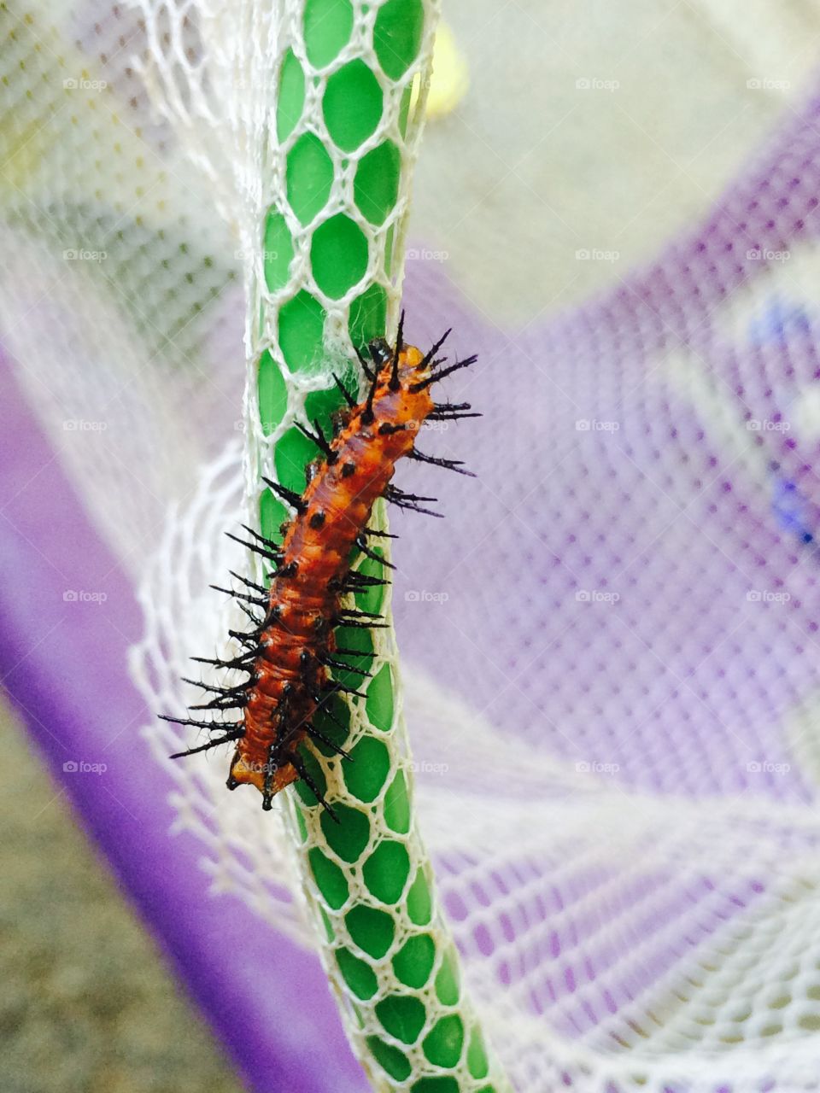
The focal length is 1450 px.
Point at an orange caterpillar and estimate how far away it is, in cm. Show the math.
Position in the image: (323, 569)
Endpoints: (235, 787), (401, 324)
Span in the image = √((401 − 235)² + (787 − 324)²) = 492 px
Real span ≈ 3.5 cm
Depth = focal length × real span ÷ span in the image = 1450 × 3.5 ÷ 492 = 10.3 cm
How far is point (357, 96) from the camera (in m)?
0.10
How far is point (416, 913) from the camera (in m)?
0.12
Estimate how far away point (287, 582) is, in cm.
10.3
